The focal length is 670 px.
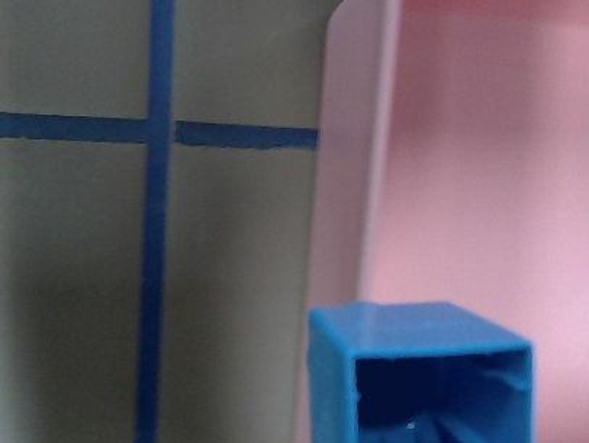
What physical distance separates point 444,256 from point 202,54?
0.479 ft

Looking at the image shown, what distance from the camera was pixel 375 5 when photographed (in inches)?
8.71

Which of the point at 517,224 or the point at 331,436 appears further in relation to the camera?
the point at 517,224

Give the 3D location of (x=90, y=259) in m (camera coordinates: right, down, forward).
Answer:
(-0.090, 0.017, 0.294)

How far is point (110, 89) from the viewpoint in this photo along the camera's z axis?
0.943 ft

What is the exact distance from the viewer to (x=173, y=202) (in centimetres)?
29.9

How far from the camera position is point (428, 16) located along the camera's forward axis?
0.308 meters

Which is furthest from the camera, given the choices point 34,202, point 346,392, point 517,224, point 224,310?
point 517,224

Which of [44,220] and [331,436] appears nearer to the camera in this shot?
[331,436]

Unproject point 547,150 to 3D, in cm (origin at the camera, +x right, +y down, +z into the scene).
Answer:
(12.2, -3.4, 32.9)

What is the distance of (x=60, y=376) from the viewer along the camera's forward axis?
0.297 m

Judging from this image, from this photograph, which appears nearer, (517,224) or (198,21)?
(198,21)

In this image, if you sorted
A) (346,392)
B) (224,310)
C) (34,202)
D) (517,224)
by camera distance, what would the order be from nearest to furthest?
1. (346,392)
2. (34,202)
3. (224,310)
4. (517,224)

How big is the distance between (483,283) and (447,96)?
9.2cm

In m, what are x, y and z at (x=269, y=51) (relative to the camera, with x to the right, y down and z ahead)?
(-0.011, -0.074, 0.299)

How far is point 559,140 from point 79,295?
9.33 inches

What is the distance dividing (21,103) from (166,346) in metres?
0.122

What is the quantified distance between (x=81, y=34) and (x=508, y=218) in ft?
0.695

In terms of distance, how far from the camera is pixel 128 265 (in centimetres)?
29.7

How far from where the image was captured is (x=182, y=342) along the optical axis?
1.006 ft

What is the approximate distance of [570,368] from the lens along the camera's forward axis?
0.348 m

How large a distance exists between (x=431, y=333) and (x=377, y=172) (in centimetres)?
9.2

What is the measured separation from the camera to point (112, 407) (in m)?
0.303
